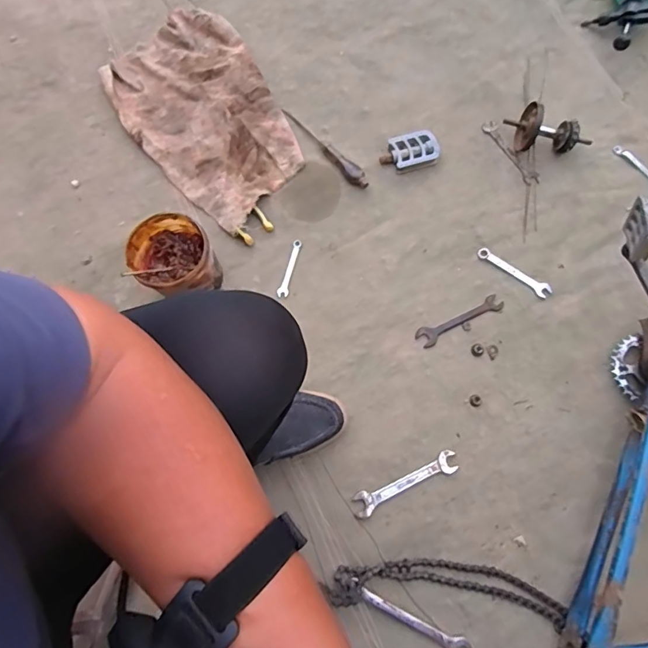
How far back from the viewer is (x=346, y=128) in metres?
0.92

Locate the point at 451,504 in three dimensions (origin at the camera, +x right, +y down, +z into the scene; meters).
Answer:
(0.200, 0.282, 0.730)

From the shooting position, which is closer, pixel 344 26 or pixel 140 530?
pixel 140 530

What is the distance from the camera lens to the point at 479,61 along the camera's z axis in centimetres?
94.2

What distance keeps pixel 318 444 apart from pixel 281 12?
2.961 feet

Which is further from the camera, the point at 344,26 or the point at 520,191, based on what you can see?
the point at 344,26

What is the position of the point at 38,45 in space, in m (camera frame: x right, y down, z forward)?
(-0.612, -0.599, 1.016)

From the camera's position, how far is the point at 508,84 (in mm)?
920

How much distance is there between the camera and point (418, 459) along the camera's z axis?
0.74 meters

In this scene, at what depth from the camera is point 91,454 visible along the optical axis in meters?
0.24

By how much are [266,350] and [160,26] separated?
0.98 metres

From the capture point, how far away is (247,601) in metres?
0.24

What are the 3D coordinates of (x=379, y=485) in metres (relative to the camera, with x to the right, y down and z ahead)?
(0.088, 0.254, 0.742)

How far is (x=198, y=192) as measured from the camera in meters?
0.89

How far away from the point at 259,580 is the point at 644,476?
1.989 ft

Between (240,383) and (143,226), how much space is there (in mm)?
497

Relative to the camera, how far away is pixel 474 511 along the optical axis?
2.371ft

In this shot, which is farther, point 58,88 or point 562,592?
point 58,88

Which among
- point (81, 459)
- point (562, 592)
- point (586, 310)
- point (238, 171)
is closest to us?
point (81, 459)

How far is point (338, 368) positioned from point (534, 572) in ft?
1.42

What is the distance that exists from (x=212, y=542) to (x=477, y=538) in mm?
596

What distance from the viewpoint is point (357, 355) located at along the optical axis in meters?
0.80

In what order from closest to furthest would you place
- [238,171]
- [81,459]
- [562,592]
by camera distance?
1. [81,459]
2. [562,592]
3. [238,171]
